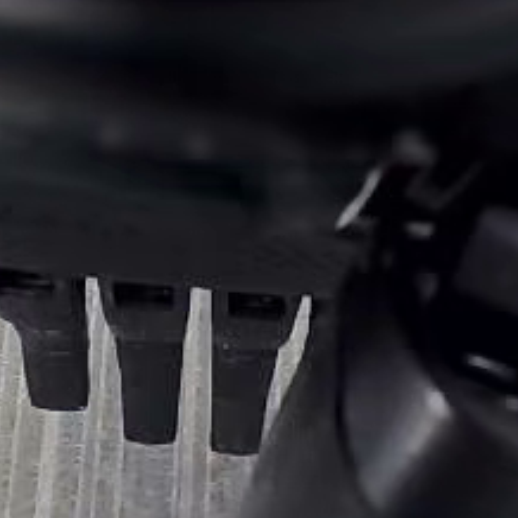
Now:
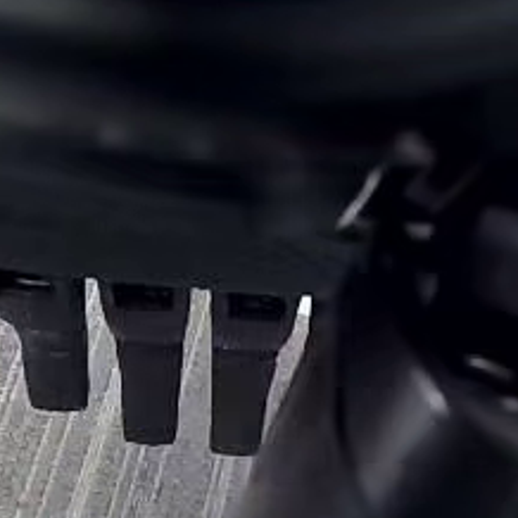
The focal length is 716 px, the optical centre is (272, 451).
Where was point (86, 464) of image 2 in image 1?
[46, 447]
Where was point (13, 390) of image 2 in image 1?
out of view
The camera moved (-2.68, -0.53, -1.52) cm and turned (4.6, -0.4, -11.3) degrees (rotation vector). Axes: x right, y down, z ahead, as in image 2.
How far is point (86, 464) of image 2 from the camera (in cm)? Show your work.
Same point in image 1: (46, 447)
Lens distortion: small
Corrected for the turn = (46, 447) rotated by (-4.6, 0.4, 11.3) degrees = (51, 460)
Shift in x = 51 - 86 = -35 px
Pixels from centre = 51 - 272 = -221 px
Depth = (focal length · move right - pixels from centre · move ahead) / shift = (716 · (-2.68) - (-221) · (-1.52)) / (-35) = (-1918.88 - 335.92) / (-35) = -2254.8 / (-35) = 64.4 cm
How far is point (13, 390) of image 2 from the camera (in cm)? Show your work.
Same point in image 1: out of view, so can't triangulate
Depth by eye ≈ 65.4 cm
